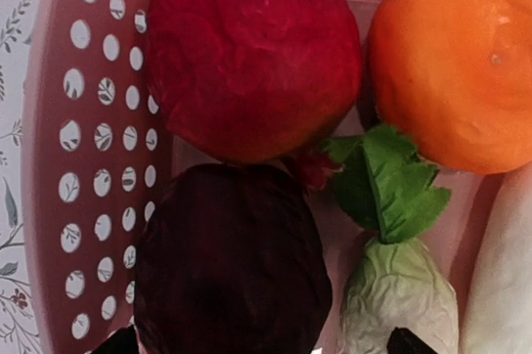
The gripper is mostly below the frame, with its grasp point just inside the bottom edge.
[request] In the direction the fingers point, how far is the pink basket at (51, 146) ahead of the jaws? Use millimetres.
[reply] 10mm.
[request] Across and up/down, how far is the pink basket at (51, 146) from where the TCP is pointing? Use millimetres.
[reply] Left 56mm and up 62mm.
